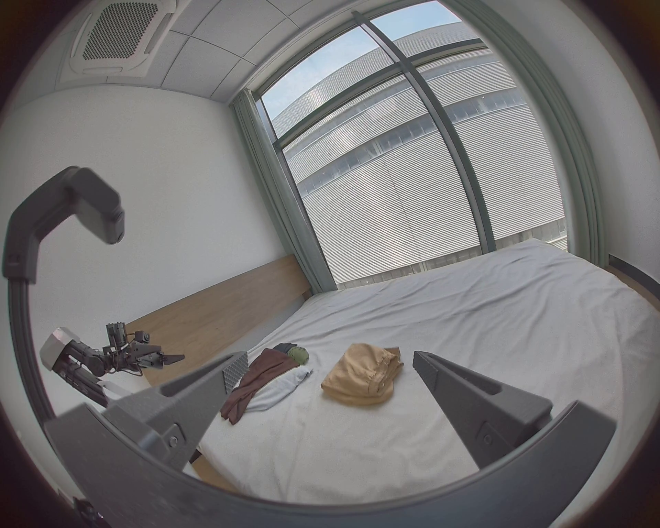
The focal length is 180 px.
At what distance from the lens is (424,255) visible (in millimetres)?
1364

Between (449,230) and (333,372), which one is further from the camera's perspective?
(449,230)

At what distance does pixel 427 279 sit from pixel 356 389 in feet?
2.894

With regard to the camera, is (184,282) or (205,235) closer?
(184,282)

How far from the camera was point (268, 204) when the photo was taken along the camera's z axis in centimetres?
171.5

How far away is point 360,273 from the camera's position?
1656 millimetres

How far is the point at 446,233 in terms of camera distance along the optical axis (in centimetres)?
124.5

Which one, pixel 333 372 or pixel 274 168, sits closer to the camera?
pixel 333 372

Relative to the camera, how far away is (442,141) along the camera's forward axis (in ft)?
3.483

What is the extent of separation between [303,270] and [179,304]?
3.709ft

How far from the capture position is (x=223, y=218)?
1.305 meters

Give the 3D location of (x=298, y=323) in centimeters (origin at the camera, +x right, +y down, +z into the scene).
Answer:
(-21.2, 41.3, 119.8)

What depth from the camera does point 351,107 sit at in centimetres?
126.9

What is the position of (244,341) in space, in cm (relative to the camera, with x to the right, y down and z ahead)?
(-57.5, 52.8, 108.8)

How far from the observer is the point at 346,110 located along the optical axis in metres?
1.295

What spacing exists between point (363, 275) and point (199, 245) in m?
1.376

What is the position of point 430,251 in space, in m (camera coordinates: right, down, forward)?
(0.822, -0.101, 1.336)

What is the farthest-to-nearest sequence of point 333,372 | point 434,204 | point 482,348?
point 434,204, point 333,372, point 482,348

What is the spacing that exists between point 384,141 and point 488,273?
4.059ft

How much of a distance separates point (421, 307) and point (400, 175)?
1.051 meters

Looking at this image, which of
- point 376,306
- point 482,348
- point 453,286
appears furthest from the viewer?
point 376,306

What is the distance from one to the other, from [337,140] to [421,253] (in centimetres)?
124.8

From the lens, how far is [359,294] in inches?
52.95
